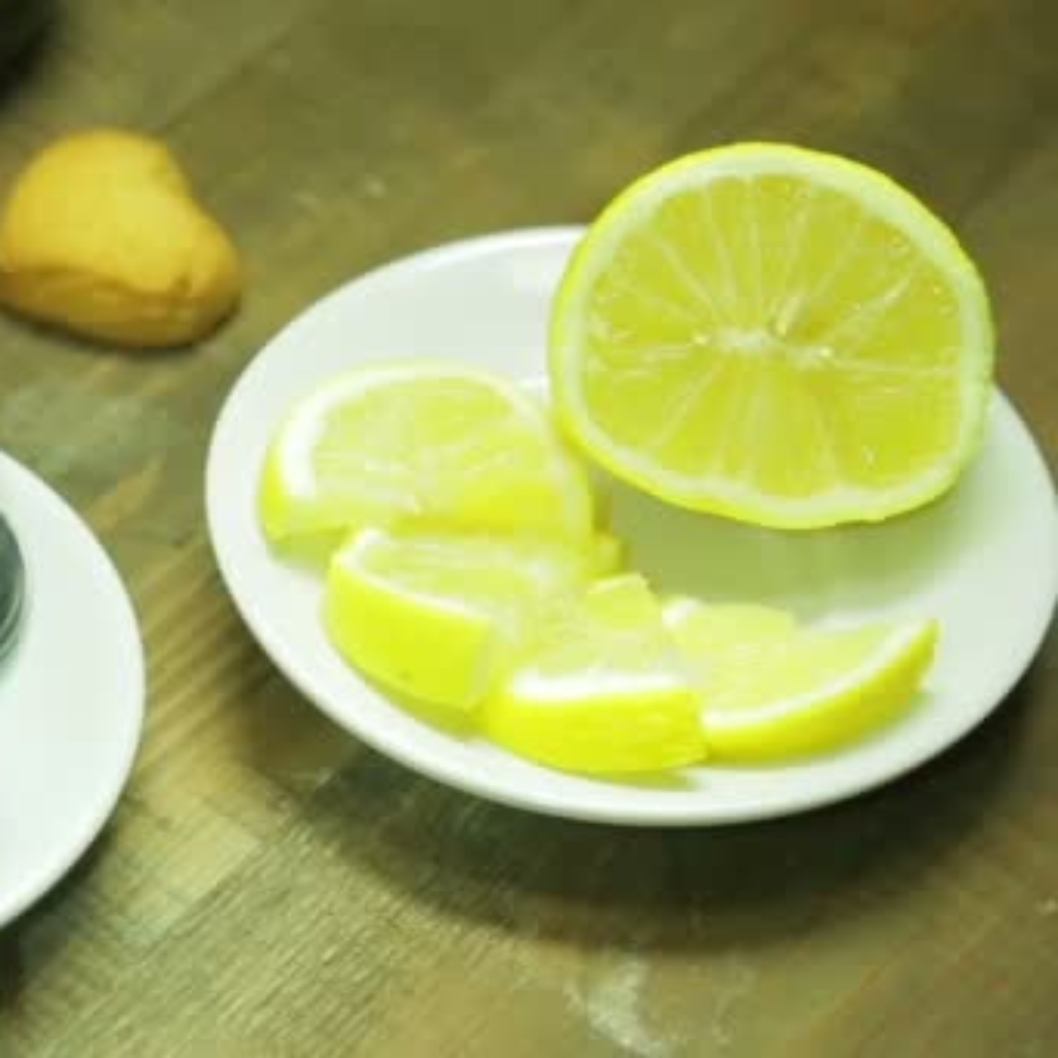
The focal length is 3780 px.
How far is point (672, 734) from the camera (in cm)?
60.4
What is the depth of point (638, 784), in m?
0.61
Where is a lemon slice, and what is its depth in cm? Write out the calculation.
Position in the image: (774, 341)
Endpoints: (555, 301), (991, 385)
Size in the image = sqrt((991 - 555)^2 + (385 - 301)^2) = 444 px
True size: about 7.7 cm
Depth = focal length * true size / size in the image = 3780 * 7.7 / 444 = 65.6 cm
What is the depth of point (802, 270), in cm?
65.4
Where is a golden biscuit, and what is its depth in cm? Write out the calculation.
Position in the image: (112, 245)
Endpoints: (10, 196), (233, 304)
Size in the image = sqrt((233 - 10)^2 + (304 - 196)^2) = 248 px
True size: about 4.6 cm
Depth = focal length * true size / size in the image = 3780 * 4.6 / 248 = 70.1 cm
